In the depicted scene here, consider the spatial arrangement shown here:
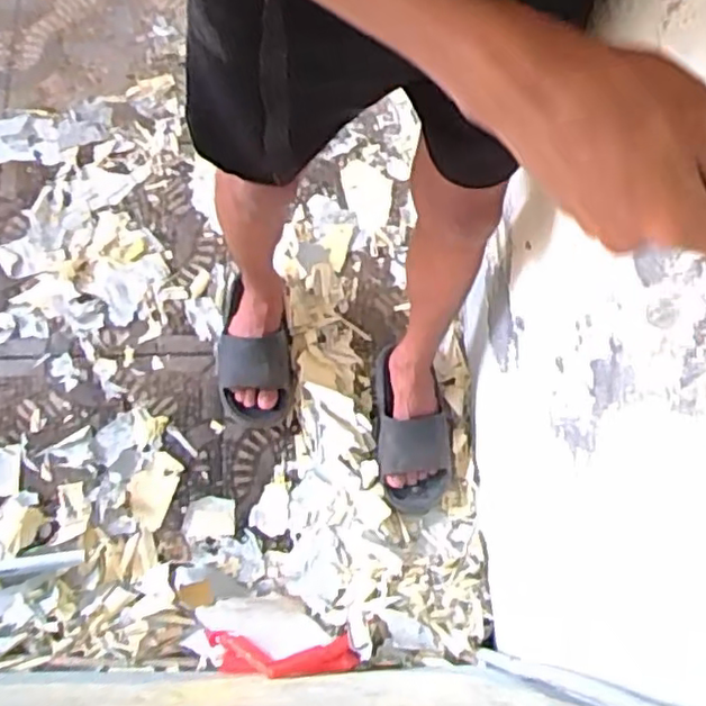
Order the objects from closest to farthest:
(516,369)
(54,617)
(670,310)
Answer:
1. (670,310)
2. (516,369)
3. (54,617)

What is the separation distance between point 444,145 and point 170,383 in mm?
665

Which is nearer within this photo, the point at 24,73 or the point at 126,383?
the point at 126,383

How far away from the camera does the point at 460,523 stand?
3.637ft

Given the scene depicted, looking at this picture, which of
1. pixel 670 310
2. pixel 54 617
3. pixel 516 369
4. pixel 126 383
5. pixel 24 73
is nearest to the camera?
pixel 670 310

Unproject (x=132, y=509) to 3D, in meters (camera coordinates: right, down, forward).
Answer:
(-0.334, 0.237, 1.122)

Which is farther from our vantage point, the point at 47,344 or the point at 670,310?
the point at 47,344

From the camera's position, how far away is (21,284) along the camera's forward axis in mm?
1219

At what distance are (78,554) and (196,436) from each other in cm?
24.0

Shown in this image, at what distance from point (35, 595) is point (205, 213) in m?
0.66

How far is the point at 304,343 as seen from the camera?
118.7 cm

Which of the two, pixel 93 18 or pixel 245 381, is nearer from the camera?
pixel 245 381

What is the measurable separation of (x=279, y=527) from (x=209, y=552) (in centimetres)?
10.9

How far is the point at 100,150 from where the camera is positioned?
1290 millimetres

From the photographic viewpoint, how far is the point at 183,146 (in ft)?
4.23

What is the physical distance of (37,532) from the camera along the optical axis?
110.8 cm

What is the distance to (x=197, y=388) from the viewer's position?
118.4 centimetres

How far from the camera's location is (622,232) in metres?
0.31

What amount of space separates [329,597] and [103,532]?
35.3 centimetres

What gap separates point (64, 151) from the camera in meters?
1.29

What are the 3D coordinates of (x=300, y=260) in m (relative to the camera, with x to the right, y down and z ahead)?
(-0.088, -0.155, 1.242)

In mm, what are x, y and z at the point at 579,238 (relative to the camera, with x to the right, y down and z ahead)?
(206, -104, 673)

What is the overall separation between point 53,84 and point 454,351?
0.85 metres
